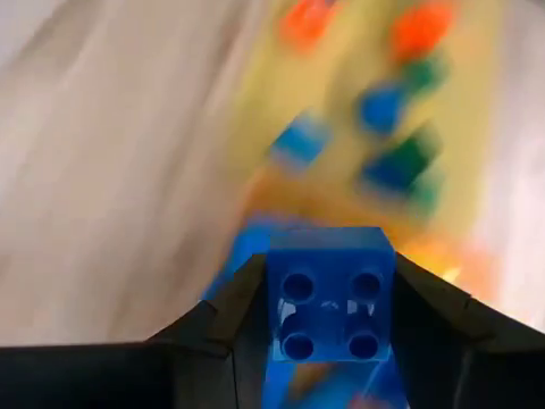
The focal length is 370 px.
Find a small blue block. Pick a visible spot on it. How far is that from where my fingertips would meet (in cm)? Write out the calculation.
Where the fingertips would meet: at (332, 268), depth ≈ 10.9 cm
Small blue block: at (329, 265), depth ≈ 8.6 cm
Ahead = object depth - fingertip depth = 8.6 - 10.9 = -2.3 cm
Right of the fingertips ≈ -0.3 cm
Down from the fingertips ≈ -0.5 cm
Total distance = √(ahead² + right² + down²) = √((-2.3)² + (-0.3)² + (-0.5)²) = 2.4 cm
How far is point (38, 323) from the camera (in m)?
0.21
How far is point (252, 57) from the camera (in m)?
0.29
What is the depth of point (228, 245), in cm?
25.8
